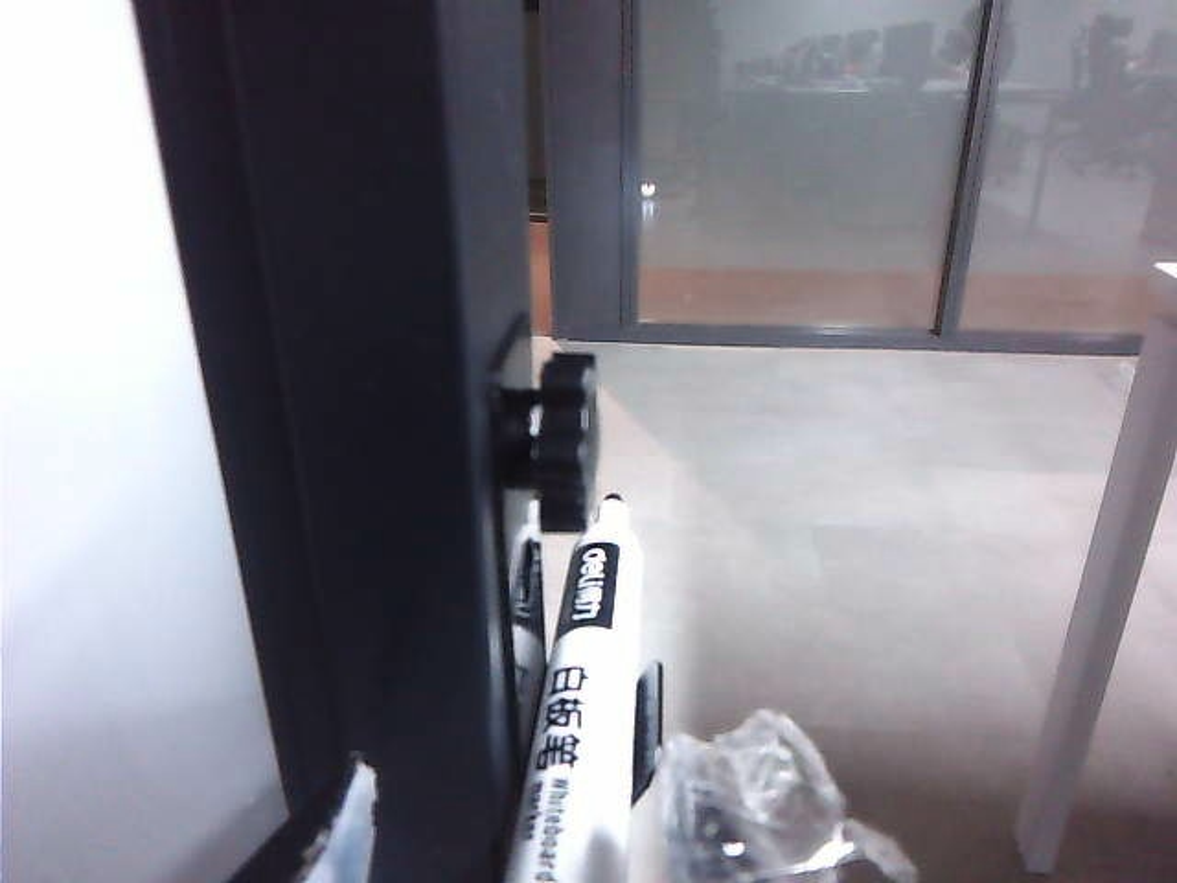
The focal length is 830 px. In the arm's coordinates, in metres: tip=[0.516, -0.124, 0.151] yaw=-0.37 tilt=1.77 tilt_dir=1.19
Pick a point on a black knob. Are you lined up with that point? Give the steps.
Black knob: pixel (558, 442)
Going straight down, the gripper lands at: (520, 764)
Error right in the picture ≈ 0.005 m
Error up in the picture ≈ 0.010 m
Picture right, in the arm's axes = (cos(yaw), sin(yaw)) = (cos(-0.37), sin(-0.37)) = (0.932, -0.362)
Picture up, in the arm's axes = (-sin(yaw), cos(yaw)) = (0.362, 0.932)
Move = error right · picture right + error up · picture up = 0.005 · (0.932, -0.362) + 0.010 · (0.362, 0.932) = (0.008, 0.008) m
New position = tip + move = (0.516, -0.124) + (0.008, 0.008) = (0.524, -0.116) m
Length of the move = √(0.008² + 0.008²) = 0.011 m
Lined up (within 0.02 m)? 0.011 < 0.02, so yes
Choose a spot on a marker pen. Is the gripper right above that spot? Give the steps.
Marker pen: pixel (589, 709)
Going straight down, the gripper lands at: (520, 764)
Error right in the picture ≈ 0.007 m
Error up in the picture ≈ 0.020 m
Picture right, in the arm's axes = (cos(yaw), sin(yaw)) = (cos(-0.37), sin(-0.37)) = (0.932, -0.362)
Picture up, in the arm's axes = (-sin(yaw), cos(yaw)) = (0.362, 0.932)
Move = error right · picture right + error up · picture up = 0.007 · (0.932, -0.362) + 0.020 · (0.362, 0.932) = (0.014, 0.016) m
New position = tip + move = (0.516, -0.124) + (0.014, 0.016) = (0.530, -0.108) m
Length of the move = √(0.014² + 0.016²) = 0.021 m
Lined up (within 0.02 m)? 0.021 ≥ 0.02, so no
